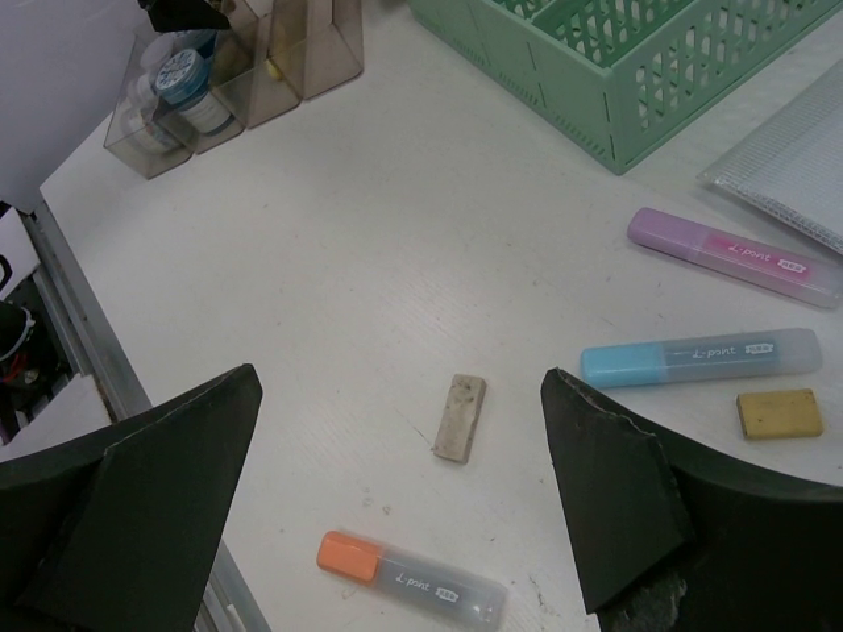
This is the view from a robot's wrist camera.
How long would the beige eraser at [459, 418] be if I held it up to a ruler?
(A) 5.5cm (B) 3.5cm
A
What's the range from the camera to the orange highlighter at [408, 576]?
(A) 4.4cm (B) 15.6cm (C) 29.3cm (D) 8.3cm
C
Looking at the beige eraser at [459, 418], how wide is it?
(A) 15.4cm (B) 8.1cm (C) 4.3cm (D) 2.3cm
D
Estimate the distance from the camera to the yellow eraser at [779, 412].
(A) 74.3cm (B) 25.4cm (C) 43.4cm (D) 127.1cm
B
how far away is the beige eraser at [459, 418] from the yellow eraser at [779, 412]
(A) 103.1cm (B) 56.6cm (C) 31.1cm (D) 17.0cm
D
